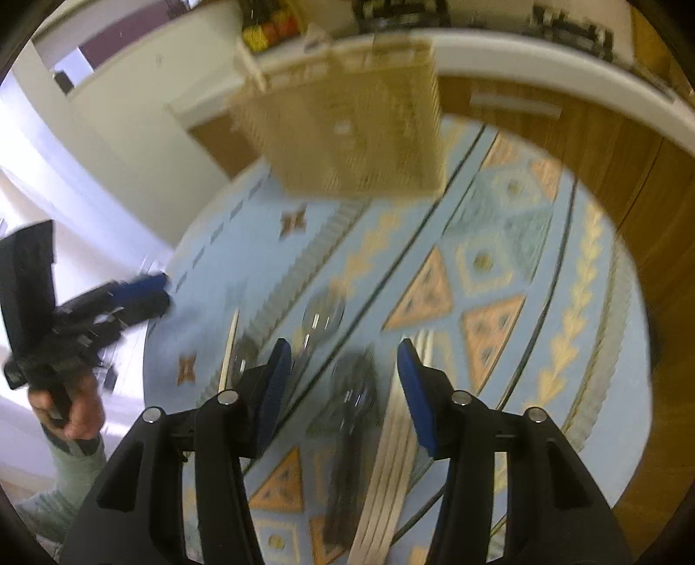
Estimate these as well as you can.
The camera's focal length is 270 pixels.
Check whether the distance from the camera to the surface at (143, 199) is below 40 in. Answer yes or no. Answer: yes
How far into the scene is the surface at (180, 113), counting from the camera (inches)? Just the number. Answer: 17.6
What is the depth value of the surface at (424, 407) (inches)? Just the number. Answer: 3.2
